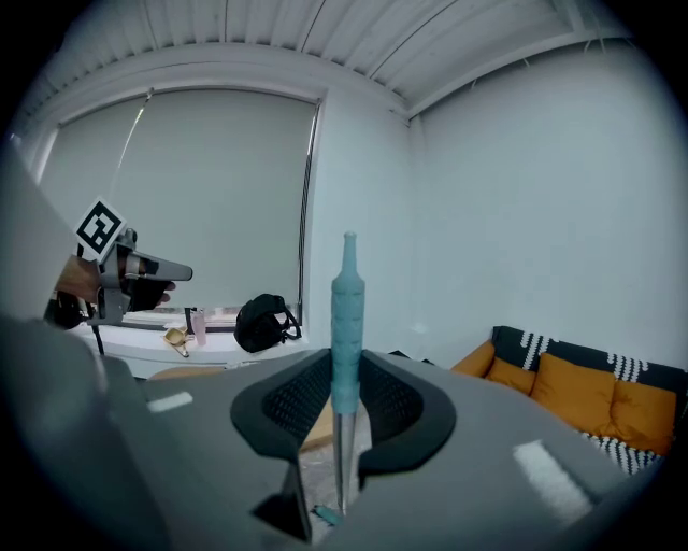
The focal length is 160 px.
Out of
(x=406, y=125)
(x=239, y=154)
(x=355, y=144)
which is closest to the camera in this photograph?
(x=239, y=154)

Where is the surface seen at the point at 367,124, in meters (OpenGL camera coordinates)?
(0.183, 1.357, -1.188)

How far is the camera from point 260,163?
1047 millimetres

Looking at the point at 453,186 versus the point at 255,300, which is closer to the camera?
the point at 255,300

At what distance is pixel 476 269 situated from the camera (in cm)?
103.3

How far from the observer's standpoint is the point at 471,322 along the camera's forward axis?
3.435 ft

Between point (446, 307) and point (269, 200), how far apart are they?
1.688m

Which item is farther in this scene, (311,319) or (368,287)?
(368,287)

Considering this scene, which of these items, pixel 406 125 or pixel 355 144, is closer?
pixel 355 144

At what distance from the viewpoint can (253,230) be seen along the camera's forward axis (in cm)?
110.1

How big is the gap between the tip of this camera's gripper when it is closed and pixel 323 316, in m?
1.120

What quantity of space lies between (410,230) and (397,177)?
53.3 cm

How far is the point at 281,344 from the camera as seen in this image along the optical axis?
1075 mm

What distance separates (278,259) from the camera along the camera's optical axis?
1.218 metres

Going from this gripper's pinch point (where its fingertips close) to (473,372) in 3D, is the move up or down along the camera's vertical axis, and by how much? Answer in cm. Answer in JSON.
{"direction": "down", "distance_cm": 46.5}

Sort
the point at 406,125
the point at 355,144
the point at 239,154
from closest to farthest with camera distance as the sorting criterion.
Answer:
1. the point at 239,154
2. the point at 355,144
3. the point at 406,125

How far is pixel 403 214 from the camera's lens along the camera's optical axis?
4.754 ft

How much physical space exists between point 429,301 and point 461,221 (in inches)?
29.94

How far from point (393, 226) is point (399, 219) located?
10.4 centimetres

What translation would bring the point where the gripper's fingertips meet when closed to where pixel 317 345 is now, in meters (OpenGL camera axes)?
(-0.220, -0.518, -1.067)

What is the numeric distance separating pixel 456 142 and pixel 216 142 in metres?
2.005

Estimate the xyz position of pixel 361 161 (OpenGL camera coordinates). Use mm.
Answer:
(121, 912, -1201)

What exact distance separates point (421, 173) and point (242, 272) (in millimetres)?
1855

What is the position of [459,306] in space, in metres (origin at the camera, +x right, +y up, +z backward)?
(0.908, -0.279, -1.148)

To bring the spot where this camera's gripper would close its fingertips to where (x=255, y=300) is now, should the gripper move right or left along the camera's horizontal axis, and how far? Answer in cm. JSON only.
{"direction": "left", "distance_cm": 63.7}

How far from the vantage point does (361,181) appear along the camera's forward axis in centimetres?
121.8

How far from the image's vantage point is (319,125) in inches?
42.64
